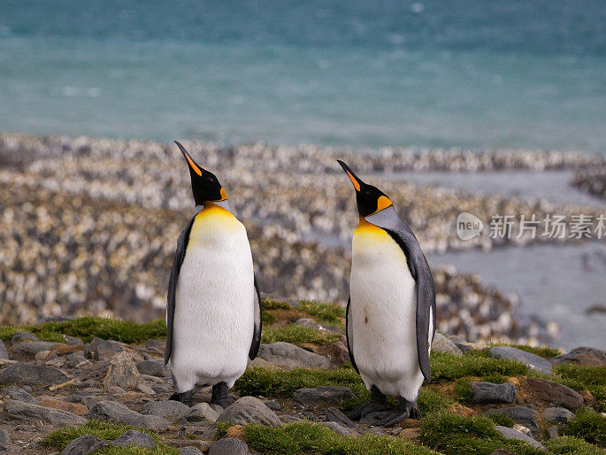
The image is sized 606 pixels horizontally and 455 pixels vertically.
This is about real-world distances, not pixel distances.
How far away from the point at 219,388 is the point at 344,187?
1816 inches

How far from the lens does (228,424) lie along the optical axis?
29.6 feet

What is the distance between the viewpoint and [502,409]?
435 inches

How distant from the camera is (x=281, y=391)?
11.3 metres

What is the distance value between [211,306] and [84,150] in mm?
66202

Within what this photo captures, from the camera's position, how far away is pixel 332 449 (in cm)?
867

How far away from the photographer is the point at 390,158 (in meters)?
76.4

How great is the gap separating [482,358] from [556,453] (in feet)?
10.7

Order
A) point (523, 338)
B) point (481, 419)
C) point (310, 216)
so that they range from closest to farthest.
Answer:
point (481, 419) < point (523, 338) < point (310, 216)

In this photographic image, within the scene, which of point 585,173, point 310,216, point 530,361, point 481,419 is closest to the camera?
point 481,419

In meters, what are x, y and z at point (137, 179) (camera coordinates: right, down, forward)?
(-6.53, -1.90, 57.14)

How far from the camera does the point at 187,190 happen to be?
5433 cm

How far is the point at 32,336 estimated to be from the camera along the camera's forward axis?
14689 mm

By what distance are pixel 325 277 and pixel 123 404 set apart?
77.6 feet

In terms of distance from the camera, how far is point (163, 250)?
121ft

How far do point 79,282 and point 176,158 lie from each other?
142ft

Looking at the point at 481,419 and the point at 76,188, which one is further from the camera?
the point at 76,188

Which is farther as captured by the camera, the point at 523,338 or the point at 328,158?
the point at 328,158

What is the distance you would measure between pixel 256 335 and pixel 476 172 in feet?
201

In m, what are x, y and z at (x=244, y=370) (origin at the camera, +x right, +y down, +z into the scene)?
(-0.45, 1.09, 11.08)

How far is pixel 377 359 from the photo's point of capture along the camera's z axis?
34.0 ft

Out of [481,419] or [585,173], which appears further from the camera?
[585,173]

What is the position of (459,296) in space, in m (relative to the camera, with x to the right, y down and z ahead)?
(3.52, 1.56, 32.57)
